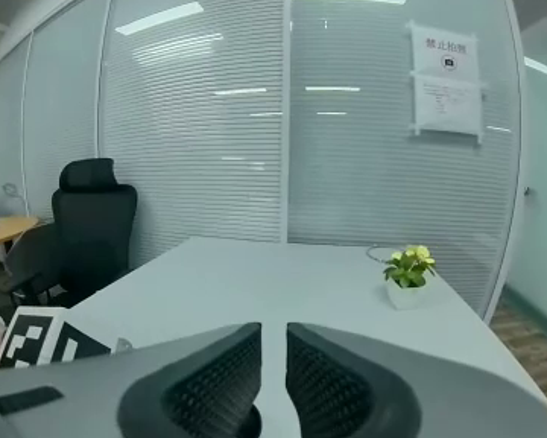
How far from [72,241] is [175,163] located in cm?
69.9

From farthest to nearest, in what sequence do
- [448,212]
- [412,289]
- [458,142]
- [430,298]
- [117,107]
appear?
[117,107] > [448,212] > [458,142] > [430,298] > [412,289]

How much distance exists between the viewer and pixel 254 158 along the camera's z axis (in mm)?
938

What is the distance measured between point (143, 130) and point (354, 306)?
3.829 ft

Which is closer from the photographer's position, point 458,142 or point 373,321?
point 373,321

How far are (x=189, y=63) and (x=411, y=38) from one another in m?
0.974

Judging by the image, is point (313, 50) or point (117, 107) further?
point (117, 107)

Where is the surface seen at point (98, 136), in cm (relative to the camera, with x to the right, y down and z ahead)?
(-98.6, -45.1, 106.0)

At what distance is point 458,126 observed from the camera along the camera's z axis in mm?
739

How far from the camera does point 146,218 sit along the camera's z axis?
111.4 centimetres

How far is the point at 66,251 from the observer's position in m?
0.977

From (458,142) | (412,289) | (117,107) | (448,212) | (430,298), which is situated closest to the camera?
(412,289)

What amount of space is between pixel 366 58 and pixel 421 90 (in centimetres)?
25.6

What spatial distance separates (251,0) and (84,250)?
1.439m

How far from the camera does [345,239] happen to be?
950mm

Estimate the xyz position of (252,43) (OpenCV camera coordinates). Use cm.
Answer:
(-9.1, -74.3, 82.1)

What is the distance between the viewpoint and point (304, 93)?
84.7 centimetres

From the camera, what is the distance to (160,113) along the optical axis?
970 mm

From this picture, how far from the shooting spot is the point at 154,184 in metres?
1.060

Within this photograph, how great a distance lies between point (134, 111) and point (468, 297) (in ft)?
6.228

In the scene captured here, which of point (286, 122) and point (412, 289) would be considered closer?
point (412, 289)

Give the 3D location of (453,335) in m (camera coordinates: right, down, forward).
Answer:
(0.378, 0.252, 0.384)

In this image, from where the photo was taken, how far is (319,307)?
1.761 ft
